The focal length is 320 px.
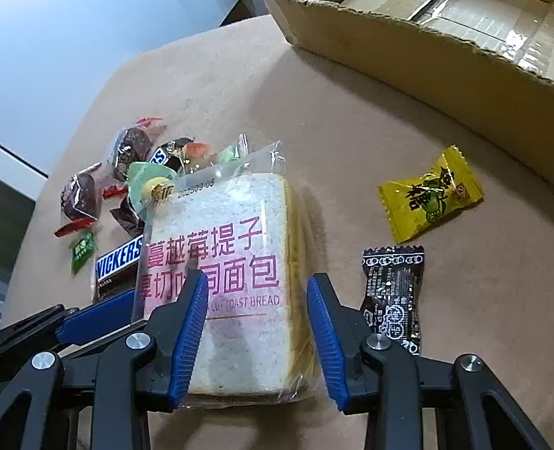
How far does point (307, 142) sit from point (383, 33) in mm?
82

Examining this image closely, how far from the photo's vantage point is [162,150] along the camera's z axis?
0.23 metres

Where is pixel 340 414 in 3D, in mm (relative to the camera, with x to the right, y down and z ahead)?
(28, 82, 120)

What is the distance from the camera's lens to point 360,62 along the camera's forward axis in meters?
0.17

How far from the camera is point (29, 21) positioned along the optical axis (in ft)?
0.94

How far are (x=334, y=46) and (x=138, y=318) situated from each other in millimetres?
191

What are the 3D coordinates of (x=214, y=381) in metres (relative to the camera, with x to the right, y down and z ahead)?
(-0.024, 0.063, 0.117)

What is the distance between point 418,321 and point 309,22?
17.1 centimetres

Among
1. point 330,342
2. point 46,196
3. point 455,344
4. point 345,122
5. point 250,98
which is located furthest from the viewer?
point 46,196

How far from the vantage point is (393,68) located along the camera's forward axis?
0.480ft

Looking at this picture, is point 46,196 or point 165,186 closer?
point 165,186

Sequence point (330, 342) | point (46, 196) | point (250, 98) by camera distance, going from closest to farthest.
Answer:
point (330, 342)
point (250, 98)
point (46, 196)

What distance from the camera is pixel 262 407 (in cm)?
13.5

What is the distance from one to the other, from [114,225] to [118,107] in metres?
0.19

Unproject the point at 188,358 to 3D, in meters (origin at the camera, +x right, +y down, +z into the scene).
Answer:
(-0.024, 0.038, 0.083)

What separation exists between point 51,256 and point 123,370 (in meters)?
0.30

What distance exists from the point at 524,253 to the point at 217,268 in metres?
0.14

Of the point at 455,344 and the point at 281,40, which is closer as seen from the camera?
the point at 455,344

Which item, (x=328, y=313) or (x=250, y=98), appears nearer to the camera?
(x=328, y=313)

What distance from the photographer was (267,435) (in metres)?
0.13

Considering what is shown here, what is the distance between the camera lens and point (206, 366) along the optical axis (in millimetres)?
120

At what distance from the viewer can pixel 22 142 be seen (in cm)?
33.7

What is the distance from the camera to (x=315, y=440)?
0.12 meters
